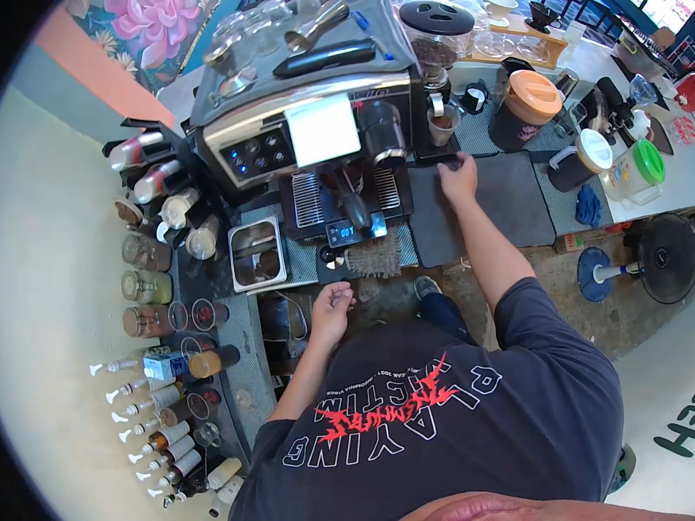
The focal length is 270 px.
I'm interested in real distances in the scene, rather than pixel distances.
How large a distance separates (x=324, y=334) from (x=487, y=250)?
36.6cm

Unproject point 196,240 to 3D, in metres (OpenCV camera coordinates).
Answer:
(-0.435, -0.054, 0.674)

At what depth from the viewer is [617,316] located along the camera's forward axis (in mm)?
1198

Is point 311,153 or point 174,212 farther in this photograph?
point 174,212

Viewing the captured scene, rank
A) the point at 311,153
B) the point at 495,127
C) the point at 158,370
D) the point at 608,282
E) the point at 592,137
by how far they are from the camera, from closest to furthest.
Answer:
1. the point at 311,153
2. the point at 592,137
3. the point at 158,370
4. the point at 495,127
5. the point at 608,282

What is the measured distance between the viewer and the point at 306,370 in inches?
19.35

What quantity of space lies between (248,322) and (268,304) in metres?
0.539

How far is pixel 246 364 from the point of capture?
2.458 feet

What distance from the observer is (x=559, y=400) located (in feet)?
0.506

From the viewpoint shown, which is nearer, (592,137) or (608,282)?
(592,137)

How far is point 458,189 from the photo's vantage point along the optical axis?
0.545 meters

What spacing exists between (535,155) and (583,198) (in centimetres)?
22.1

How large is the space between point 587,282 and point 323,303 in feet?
6.061

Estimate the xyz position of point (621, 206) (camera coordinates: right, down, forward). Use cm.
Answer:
(101.9, -20.6, 58.4)

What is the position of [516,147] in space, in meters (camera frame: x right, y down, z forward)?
(0.518, -0.358, 0.657)

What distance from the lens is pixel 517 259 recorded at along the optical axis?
42.4 cm

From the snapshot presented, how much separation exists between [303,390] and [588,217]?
93.1 centimetres

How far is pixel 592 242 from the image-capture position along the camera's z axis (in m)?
1.303

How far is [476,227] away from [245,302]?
26.66 inches

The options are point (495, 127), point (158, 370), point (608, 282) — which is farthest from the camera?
point (608, 282)

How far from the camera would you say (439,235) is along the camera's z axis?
2.305 feet

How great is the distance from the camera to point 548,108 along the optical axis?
17.17 inches
